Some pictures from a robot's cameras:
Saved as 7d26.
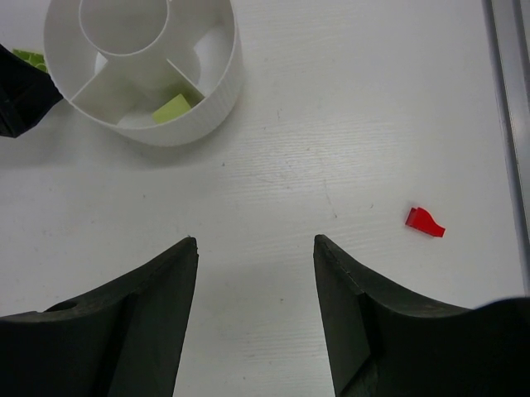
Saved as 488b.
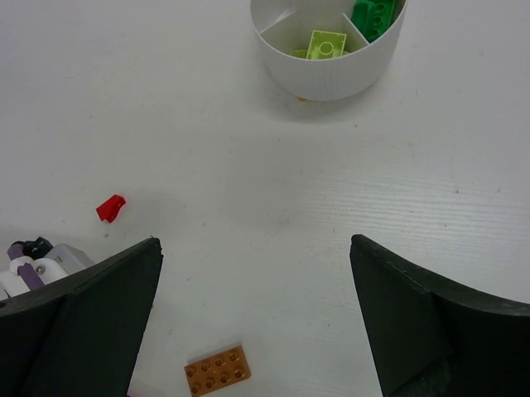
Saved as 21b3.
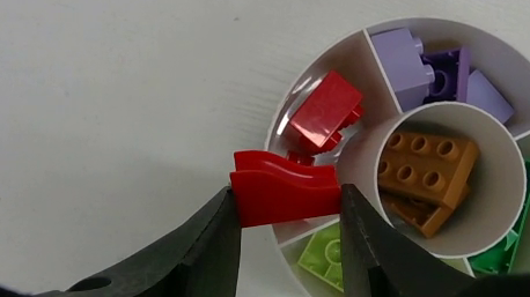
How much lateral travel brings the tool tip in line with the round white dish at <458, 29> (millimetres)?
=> Right by 76 mm.
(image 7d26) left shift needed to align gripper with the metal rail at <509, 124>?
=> No.
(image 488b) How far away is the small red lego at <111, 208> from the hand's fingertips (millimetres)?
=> 304 mm.
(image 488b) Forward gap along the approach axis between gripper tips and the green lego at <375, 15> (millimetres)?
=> 265 mm.
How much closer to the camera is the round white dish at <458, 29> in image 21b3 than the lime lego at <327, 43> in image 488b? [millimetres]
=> 90 mm.
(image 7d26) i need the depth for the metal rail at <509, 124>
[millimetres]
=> 331 mm.
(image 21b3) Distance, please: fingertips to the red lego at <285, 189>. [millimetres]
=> 11 mm.
